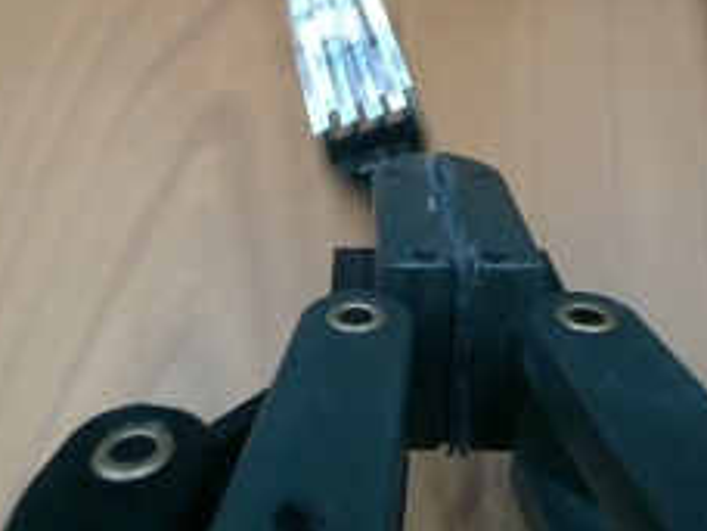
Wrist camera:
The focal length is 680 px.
What's the depth of the surface at (286, 178) in this frame?
[a] 11.1 inches
[b] 19.7 inches
[c] 6.2 inches
[d] 35.1 inches
c
Which is the more faraway one, the surface at (389, 417) or the surface at (603, 128)?
[a] the surface at (603, 128)
[b] the surface at (389, 417)
a
What's the depth to the surface at (382, 41)?
[a] 13.4 inches
[b] 6.4 inches
[c] 1.4 inches
[d] 3.0 inches
b
Which of the surface at (150, 141) and the surface at (575, 411) is at the front, depth-wise?
[a] the surface at (150, 141)
[b] the surface at (575, 411)
b
What's the camera depth reading for the surface at (72, 225)?
[a] 3.4 inches
[b] 6.4 inches
[c] 12.3 inches
b
how far the surface at (575, 411) from the surface at (72, 225)
[a] 5.3 inches
[b] 3.0 inches
[c] 1.7 inches
a
